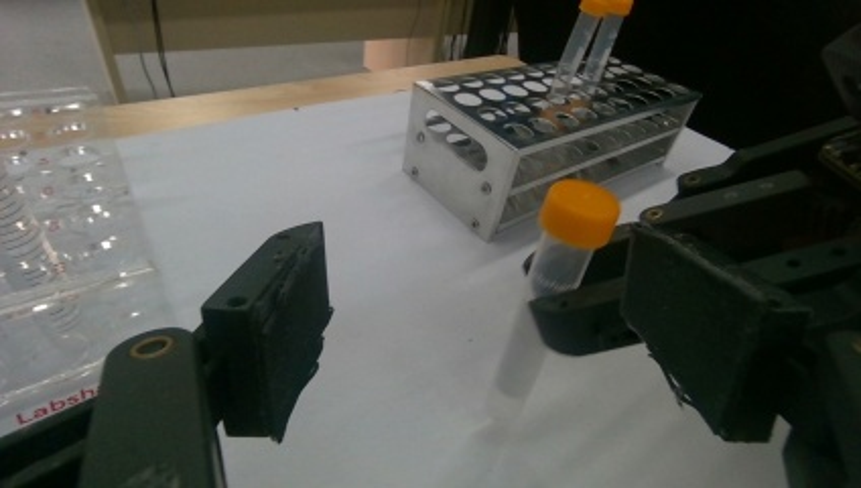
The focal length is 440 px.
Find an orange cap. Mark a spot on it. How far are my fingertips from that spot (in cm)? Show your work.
Where the fingertips would meet: pixel (469, 251), depth ≈ 11.2 cm
Orange cap: pixel (577, 218), depth ≈ 12.2 cm
Ahead = object depth - fingertip depth = 12.2 - 11.2 = 1.0 cm
Right of the fingertips ≈ 3.1 cm
Down from the fingertips ≈ -0.9 cm
Straight-line distance = sqrt(ahead^2 + right^2 + down^2) = sqrt(1.0^2 + 3.1^2 + (-0.9)^2) = 3.4 cm
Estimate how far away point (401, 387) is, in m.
0.213
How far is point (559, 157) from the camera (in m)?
0.297
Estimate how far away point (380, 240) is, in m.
0.289
